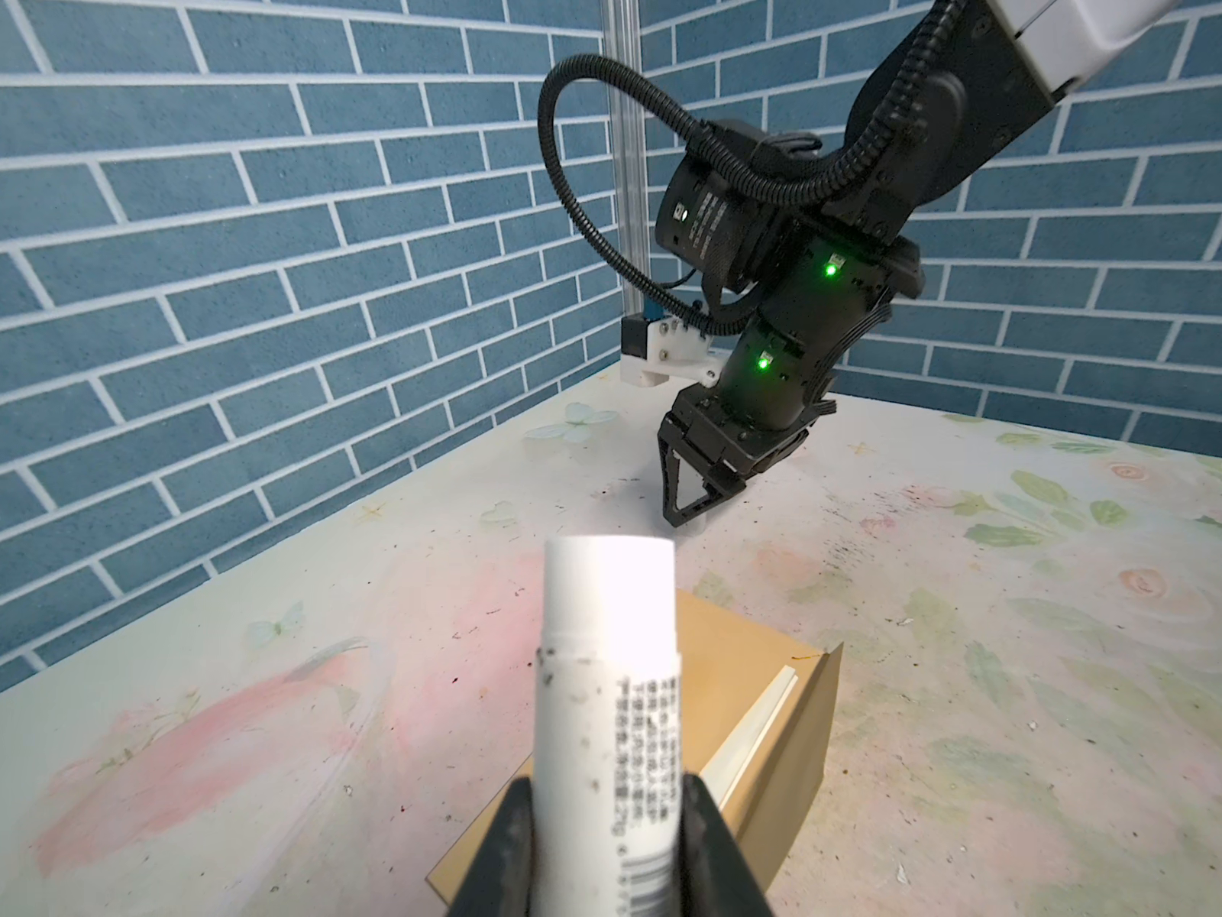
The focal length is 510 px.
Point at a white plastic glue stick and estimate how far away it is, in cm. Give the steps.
Position in the image: (609, 746)
Endpoints: (535, 725), (679, 728)
Apparent span = √((679 − 535)² + (728 − 725)²) = 144 px
Physical span ≈ 2.2 cm
Depth = focal length × physical span / apparent span = 510 × 2.2 / 144 = 7.8 cm
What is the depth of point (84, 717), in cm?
34.8
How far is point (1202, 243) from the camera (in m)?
0.438
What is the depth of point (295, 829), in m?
0.270
